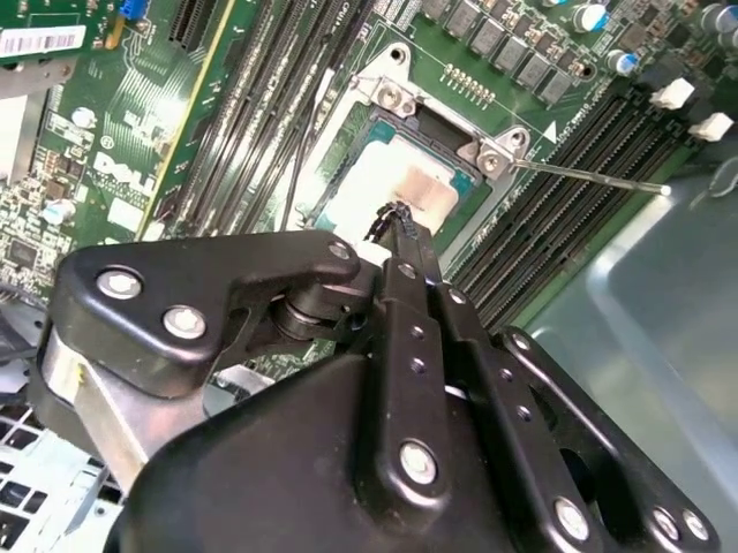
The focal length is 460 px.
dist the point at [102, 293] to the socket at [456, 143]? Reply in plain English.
They're about 14 cm apart.

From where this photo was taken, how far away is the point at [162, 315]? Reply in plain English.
7 cm, roughly.

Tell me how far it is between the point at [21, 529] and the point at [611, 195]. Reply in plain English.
30 cm or so.

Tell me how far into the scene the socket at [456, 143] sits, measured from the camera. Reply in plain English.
Roughly 18 cm.

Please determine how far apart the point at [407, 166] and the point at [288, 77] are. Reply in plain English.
About 6 cm apart.

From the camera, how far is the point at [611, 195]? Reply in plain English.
It's about 19 cm away.

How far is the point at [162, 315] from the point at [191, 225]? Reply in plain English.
roughly 13 cm

